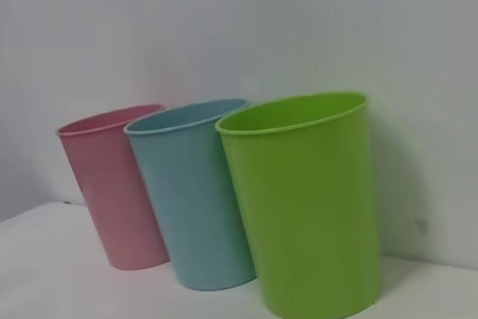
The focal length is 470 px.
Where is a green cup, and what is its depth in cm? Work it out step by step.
Pixel: (303, 188)
Edge pixels: (242, 214), (373, 202)
Span in pixels = sqrt((373 - 242)^2 + (214 - 202)^2) = 132 px
True span: about 14.0 cm
Distance from the camera = focal length * true span / span in pixels = 470 * 14.0 / 132 = 49.8 cm
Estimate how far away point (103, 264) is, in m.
0.769
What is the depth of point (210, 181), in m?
0.562
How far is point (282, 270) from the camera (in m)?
0.508
